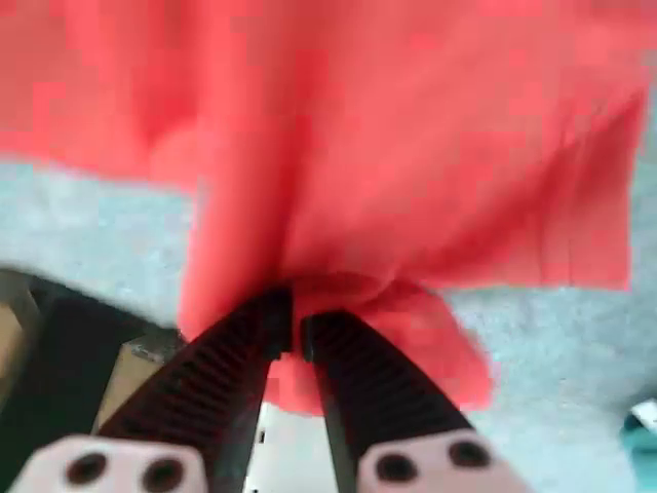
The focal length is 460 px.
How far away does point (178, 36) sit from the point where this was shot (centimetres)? Approx. 9.9 centimetres
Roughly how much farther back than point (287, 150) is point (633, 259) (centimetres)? Approx. 3.8 centimetres
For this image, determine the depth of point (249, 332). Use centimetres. Approx. 11.2 centimetres
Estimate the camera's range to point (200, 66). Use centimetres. Approx. 10.2 centimetres
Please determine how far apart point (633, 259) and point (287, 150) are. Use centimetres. Approx. 12.0 centimetres
